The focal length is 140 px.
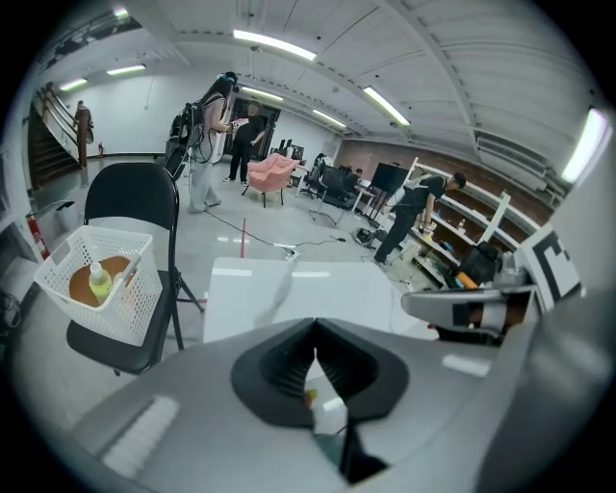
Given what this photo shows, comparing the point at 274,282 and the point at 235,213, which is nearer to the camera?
the point at 274,282

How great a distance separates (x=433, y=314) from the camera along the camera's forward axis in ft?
0.334

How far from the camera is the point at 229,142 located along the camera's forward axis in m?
4.841

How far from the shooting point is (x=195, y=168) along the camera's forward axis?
3.955ft

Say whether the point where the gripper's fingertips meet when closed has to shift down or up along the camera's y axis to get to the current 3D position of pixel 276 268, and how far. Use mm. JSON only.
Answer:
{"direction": "down", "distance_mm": 43}

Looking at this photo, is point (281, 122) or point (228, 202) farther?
point (281, 122)

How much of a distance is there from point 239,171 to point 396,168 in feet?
13.729

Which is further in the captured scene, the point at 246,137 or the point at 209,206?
the point at 246,137

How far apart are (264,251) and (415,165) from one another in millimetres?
3451

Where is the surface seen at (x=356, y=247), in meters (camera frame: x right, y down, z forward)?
(0.681, 0.019, 2.191)

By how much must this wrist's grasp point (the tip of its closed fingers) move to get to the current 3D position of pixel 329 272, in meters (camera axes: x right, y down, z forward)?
(0.081, 0.083, 0.632)

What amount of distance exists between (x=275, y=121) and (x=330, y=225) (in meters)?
5.097

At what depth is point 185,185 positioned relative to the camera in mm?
1955

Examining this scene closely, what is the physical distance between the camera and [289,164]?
2349 millimetres

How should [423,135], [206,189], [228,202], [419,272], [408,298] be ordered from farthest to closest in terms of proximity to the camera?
[423,135] → [419,272] → [228,202] → [206,189] → [408,298]

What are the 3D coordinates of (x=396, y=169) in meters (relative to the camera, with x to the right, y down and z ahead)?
(2.156, -1.990, 3.192)

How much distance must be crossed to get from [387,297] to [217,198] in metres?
2.204

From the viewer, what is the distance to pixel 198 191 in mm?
1358

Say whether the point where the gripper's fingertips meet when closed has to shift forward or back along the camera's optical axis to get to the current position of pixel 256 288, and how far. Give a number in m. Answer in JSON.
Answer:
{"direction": "forward", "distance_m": 0.400}

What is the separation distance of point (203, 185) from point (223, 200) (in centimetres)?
61.2

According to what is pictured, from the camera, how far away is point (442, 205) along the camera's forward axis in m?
2.441

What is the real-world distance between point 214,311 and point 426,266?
10.240 ft

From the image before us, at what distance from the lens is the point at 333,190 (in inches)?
101.12

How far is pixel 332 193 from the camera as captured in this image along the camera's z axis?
102.68 inches

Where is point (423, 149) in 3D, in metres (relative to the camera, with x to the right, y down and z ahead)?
(2.899, -2.533, 2.794)

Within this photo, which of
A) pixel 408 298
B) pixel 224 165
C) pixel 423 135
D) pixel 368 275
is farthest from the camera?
pixel 224 165

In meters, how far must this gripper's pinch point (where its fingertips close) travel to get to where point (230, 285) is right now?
0.481
